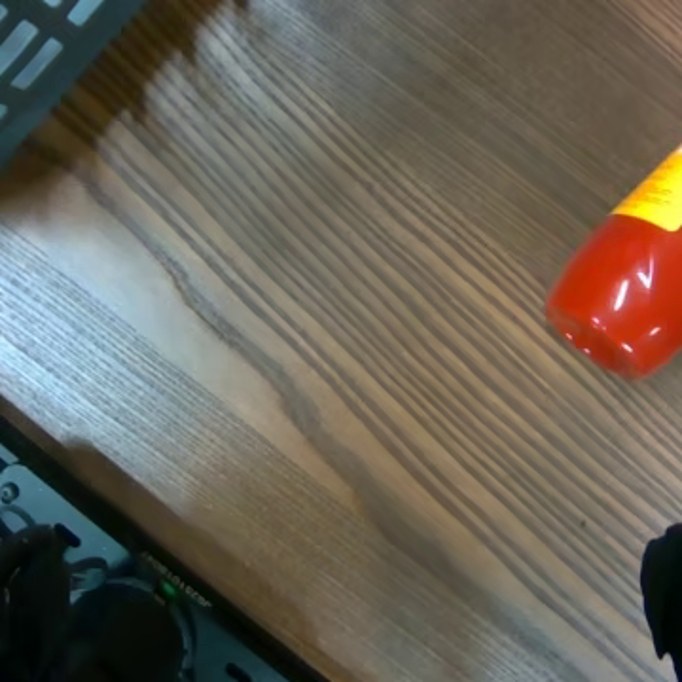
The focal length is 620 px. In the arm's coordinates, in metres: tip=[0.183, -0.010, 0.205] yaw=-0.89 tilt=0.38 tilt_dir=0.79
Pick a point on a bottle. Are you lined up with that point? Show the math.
Bottle: pixel (656, 266)
Where the gripper would land: (381, 373)
Error right in the picture ≈ 0.112 m
Error up in the picture ≈ 0.054 m
Picture right, in the arm's axes = (cos(yaw), sin(yaw)) = (cos(-0.89), sin(-0.89)) = (0.629, -0.777)
Picture up, in the arm's axes = (-sin(yaw), cos(yaw)) = (0.777, 0.629)
Move = error right × picture right + error up × picture up = 0.112 × (0.629, -0.777) + 0.054 × (0.777, 0.629) = (0.112, -0.053) m
Target = tip + move = (0.183, -0.010) + (0.112, -0.053) = (0.295, -0.063) m
Distance to move = √(0.112² + (-0.053)²) = 0.124 m
Lined up (within 0.02 m)? 0.124 ≥ 0.02, so no
